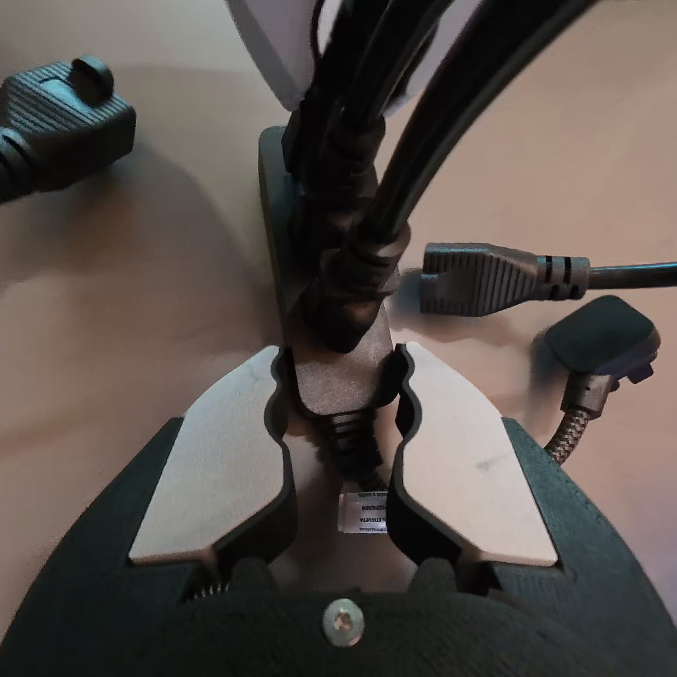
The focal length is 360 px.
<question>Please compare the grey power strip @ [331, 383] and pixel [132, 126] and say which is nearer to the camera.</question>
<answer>Going with the grey power strip @ [331, 383].</answer>
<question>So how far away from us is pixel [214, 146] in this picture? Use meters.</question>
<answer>The camera is 0.172 metres from pixel [214, 146].</answer>
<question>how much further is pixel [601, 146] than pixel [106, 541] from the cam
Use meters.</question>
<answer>I'd say 0.166 metres.</answer>
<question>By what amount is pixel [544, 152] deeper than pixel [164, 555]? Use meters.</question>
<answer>0.156 metres behind.</answer>
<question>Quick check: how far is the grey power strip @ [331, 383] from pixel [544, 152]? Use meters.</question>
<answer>They're about 0.192 metres apart.</answer>
